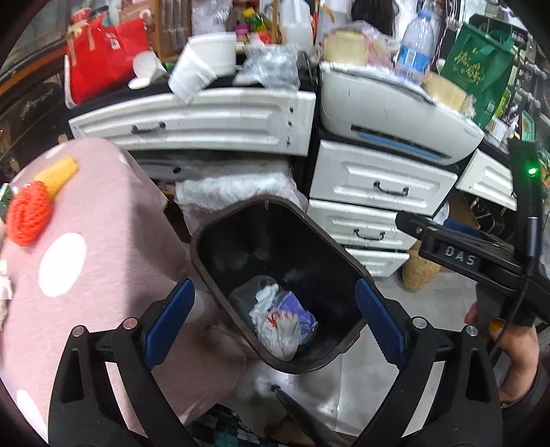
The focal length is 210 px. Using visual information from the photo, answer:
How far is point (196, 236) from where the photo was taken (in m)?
0.331

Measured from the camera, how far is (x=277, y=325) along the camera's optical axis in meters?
0.449

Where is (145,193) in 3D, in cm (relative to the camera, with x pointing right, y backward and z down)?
(-14.1, -19.7, -3.1)

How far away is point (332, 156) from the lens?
18.02 inches

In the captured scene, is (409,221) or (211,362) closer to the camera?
(409,221)

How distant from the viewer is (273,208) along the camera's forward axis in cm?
41.3

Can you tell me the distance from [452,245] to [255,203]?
0.340 metres

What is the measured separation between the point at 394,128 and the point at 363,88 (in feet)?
0.356

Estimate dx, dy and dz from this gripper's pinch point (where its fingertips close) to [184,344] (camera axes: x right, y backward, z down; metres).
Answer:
(-0.091, -0.041, 0.086)

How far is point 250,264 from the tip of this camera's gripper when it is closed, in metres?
0.423

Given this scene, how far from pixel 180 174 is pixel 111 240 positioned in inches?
21.21

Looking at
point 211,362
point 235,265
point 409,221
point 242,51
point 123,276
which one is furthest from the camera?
point 235,265

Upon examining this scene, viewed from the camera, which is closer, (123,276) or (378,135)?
(123,276)

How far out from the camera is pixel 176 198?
0.575m

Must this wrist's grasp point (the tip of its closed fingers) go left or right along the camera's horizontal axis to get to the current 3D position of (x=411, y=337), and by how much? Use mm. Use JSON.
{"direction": "right", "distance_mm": 53}

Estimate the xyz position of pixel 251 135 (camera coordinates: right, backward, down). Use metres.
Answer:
(-0.055, -0.437, -0.191)

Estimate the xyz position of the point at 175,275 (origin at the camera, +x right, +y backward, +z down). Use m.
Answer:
(-0.155, -0.292, 0.081)

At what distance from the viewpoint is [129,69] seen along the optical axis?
0.367 m

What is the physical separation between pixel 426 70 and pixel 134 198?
1.818ft

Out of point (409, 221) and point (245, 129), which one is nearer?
point (409, 221)

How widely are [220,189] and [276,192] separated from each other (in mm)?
147

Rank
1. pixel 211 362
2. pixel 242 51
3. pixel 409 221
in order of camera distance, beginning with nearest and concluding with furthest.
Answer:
pixel 409 221
pixel 211 362
pixel 242 51

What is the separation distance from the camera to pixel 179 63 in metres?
0.307

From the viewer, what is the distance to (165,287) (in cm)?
15.8

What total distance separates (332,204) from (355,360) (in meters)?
0.600

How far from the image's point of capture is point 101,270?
4.49 inches

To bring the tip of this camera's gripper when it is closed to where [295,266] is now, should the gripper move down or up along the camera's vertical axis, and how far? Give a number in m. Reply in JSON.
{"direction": "down", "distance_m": 0.066}
